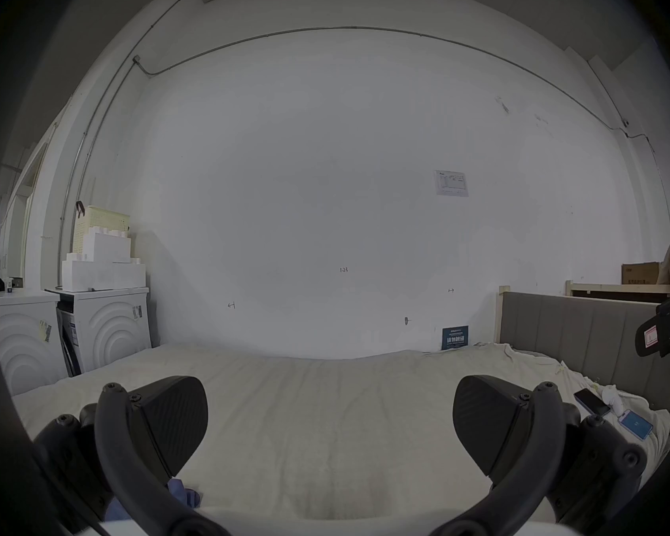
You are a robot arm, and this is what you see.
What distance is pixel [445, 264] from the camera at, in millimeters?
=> 1182 mm or so.
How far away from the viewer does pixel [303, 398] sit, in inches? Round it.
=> I'd estimate 27 in.
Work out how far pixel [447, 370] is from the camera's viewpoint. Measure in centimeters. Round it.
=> Estimated at 84 cm.
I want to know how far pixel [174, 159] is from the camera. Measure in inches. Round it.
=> Approximately 49 in.
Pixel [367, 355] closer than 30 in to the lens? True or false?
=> False.
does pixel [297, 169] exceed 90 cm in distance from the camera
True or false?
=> True.
